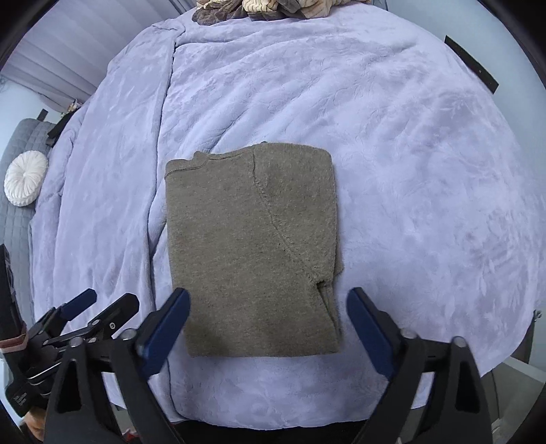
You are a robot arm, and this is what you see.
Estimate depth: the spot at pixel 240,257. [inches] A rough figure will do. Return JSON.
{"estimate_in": 9}
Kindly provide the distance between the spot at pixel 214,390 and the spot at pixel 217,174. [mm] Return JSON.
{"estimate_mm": 293}
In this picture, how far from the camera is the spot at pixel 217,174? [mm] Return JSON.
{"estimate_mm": 261}
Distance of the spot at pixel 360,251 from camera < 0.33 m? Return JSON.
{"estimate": true}
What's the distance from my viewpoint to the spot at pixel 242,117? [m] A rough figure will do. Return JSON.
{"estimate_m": 0.30}
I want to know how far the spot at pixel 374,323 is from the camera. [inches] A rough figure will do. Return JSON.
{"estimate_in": 3}
